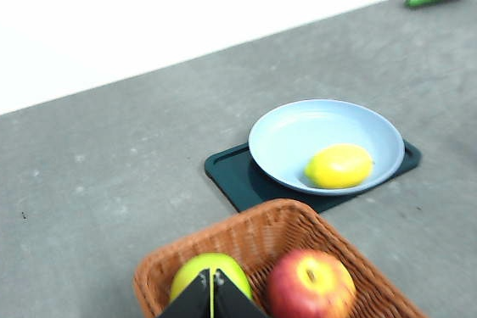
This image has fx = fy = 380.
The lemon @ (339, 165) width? 0.05 meters, roughly.
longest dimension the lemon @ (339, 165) 0.08 meters, roughly.
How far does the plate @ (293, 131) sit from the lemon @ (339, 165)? They're about 0.15 meters apart.
